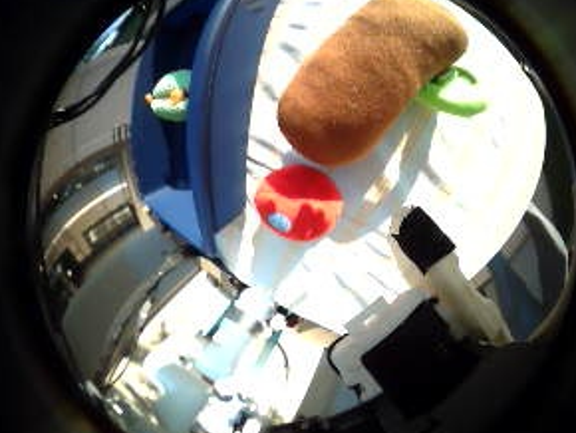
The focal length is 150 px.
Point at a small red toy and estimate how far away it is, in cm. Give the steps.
Position in the image: (298, 199)
Endpoints: (261, 183), (334, 220)
Apparent size = sqrt((334 - 261)^2 + (220 - 183)^2) = 82 px
Physical size ≈ 7.3 cm
Distance = focal length * physical size / apparent size = 150 * 7.3 / 82 = 13.4 cm
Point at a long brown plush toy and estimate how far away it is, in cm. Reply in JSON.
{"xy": [348, 90], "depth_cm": 6.1}
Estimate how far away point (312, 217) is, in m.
0.127
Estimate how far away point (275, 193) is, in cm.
12.7
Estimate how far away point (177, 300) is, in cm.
222.6
